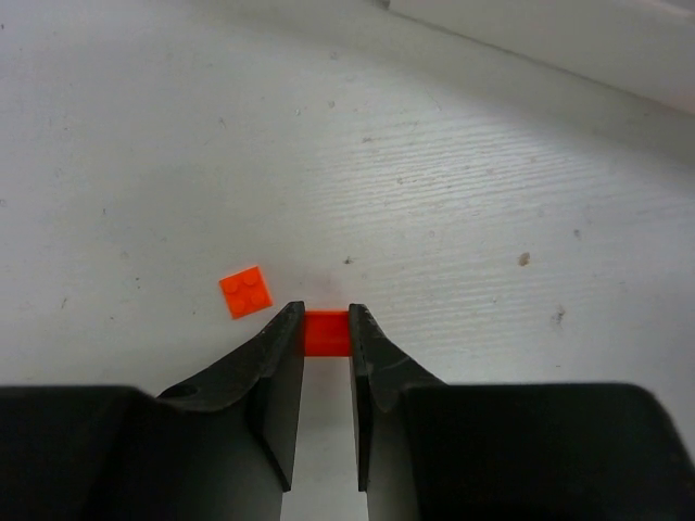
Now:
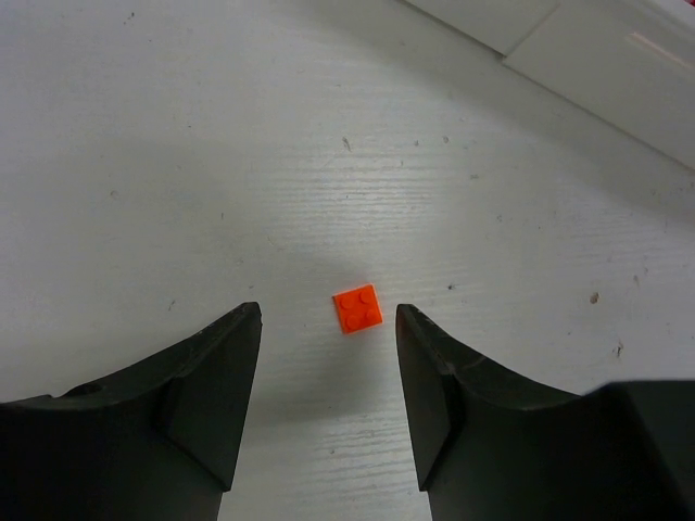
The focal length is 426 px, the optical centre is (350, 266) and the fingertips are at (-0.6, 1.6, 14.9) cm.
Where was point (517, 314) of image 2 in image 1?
[429, 284]
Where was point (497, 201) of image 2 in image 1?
[396, 164]
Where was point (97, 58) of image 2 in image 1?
out of view
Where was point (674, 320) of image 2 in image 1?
[628, 277]
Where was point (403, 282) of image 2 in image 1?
[294, 262]
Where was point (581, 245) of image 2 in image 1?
[503, 203]
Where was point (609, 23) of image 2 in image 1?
out of view
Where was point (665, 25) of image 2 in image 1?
out of view
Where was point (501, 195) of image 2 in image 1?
[400, 158]
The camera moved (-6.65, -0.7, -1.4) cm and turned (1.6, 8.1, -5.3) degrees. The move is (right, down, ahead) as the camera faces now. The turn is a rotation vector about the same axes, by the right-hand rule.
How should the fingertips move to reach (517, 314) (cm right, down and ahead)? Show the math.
Match in image 1: (429, 284)
Lens distortion: small
Corrected for the turn = (429, 284) rotated by (-1.6, -8.1, 5.3) degrees = (366, 300)
Shift in x = 366 − 517 = -151 px
Pixels from centre = 366 − 350 = 16 px
Depth = (focal length × move right − pixels from centre × move ahead) / shift = (426 × (-6.65) − 16 × (-1.4)) / (-151) = (-2832.9 − (-22.4)) / (-151) = -2810.5 / (-151) = 18.6 cm
Right of the camera = (x − centre x) × depth / focal length = (517 − 350) × 18.6 / 426 = 7.3 cm
Down from the camera = (y − centre y) × depth / focal length = (314 − 266) × 18.6 / 426 = 2.1 cm
From the fingertips = (right, down, depth) − fingertips = (7.3, 2.1, 18.6) − (-0.6, 1.6, 14.9) = (7.9, 0.5, 3.7) cm
Between the fingers? no
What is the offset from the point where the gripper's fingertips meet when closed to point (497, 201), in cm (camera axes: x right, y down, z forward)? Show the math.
Match in image 1: (396, 164)
Lens distortion: small
Corrected for the turn = (396, 164) rotated by (-1.6, -8.1, 5.3) degrees = (344, 179)
Shift in x = 344 − 497 = -153 px
Pixels from centre = 344 − 350 = -6 px
Depth = (focal length × move right − pixels from centre × move ahead) / shift = (426 × (-6.65) − (-6) × (-1.4)) / (-153) = (-2832.9 − 8.4) / (-153) = -2841.3 / (-153) = 18.6 cm
Right of the camera = (x − centre x) × depth / focal length = (497 − 350) × 18.6 / 426 = 6.4 cm
Down from the camera = (y − centre y) × depth / focal length = (201 − 266) × 18.6 / 426 = -2.8 cm
From the fingertips = (right, down, depth) − fingertips = (6.4, -2.8, 18.6) − (-0.6, 1.6, 14.9) = (7.0, -4.4, 3.7) cm
Between the fingers? no
